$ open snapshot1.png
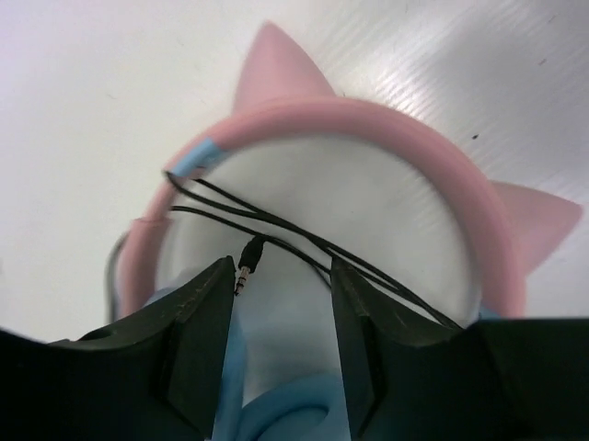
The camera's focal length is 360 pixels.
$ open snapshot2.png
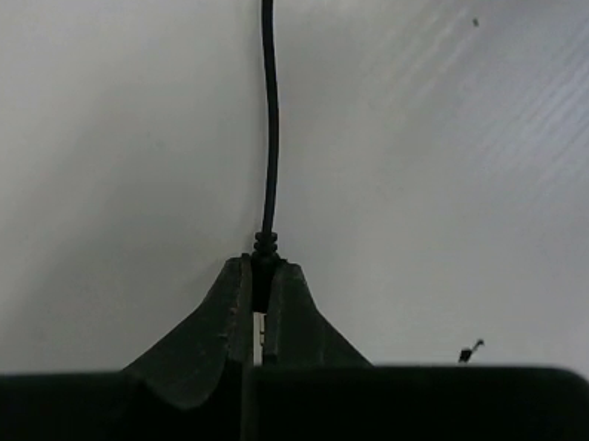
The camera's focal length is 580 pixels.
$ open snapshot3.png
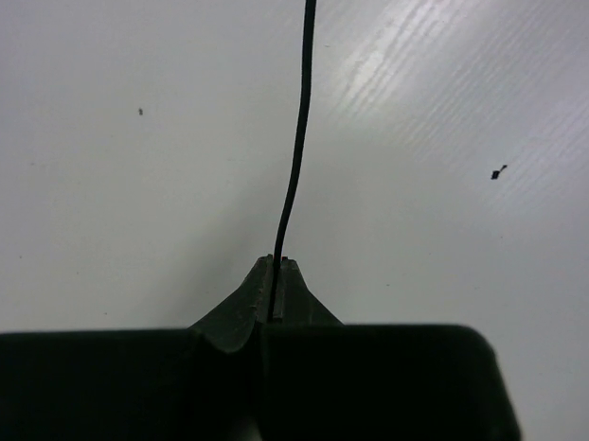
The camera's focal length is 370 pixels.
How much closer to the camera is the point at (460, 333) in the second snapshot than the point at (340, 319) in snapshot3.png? 3.9 centimeters.
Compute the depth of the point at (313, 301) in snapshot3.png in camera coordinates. 9.9 centimeters.
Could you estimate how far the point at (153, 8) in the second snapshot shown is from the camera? 13.7 centimeters.
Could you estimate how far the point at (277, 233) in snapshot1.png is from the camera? 19.2 centimeters.
